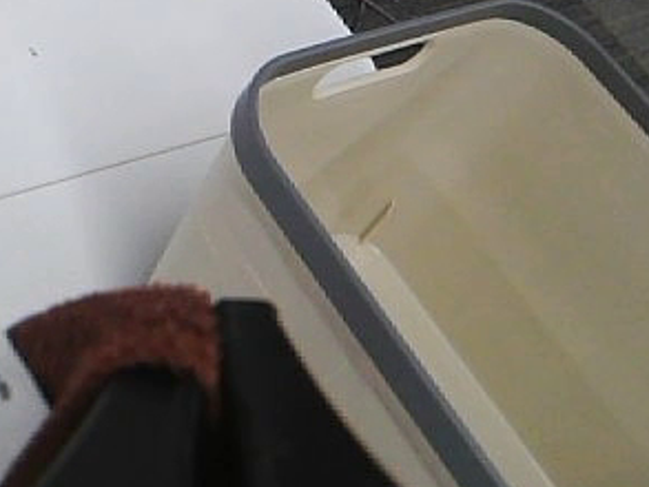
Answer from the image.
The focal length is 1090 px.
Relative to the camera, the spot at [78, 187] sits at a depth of 25.9 inches.
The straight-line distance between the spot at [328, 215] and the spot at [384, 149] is 2.3 inches.
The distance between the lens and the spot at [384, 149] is 26.6 inches.
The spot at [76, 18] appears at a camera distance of 28.9 inches.
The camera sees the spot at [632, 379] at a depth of 25.3 inches.
